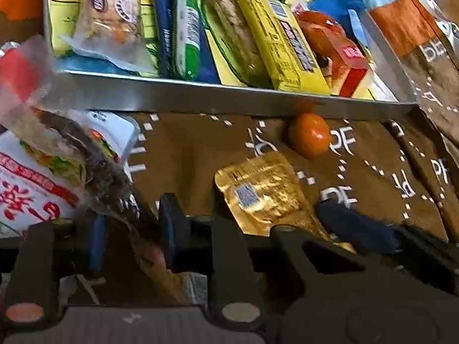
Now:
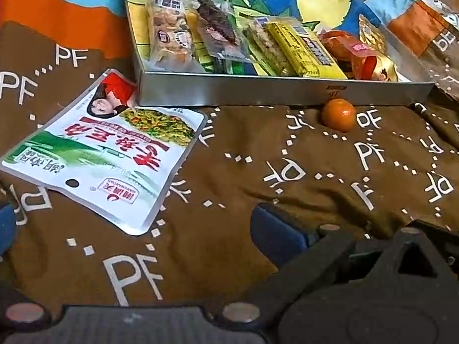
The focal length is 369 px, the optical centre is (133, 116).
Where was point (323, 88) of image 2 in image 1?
[298, 101]
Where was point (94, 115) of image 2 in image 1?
out of view
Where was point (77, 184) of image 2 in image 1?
out of view
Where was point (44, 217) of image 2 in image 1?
out of view
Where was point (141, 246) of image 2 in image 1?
out of view
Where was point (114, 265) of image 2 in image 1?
out of view
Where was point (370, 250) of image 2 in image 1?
on the gripper
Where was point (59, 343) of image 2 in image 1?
on the gripper
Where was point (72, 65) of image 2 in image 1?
out of view
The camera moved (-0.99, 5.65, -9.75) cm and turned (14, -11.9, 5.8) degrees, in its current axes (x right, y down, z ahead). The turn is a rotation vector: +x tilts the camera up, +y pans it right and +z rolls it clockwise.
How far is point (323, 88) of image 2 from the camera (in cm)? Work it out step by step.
Same point in image 1: (298, 101)
Lens distortion: too large to triangulate
Depth ≈ 30.2 cm
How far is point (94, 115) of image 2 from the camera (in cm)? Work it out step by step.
Same point in image 1: out of view, so can't triangulate
Depth ≈ 27.2 cm
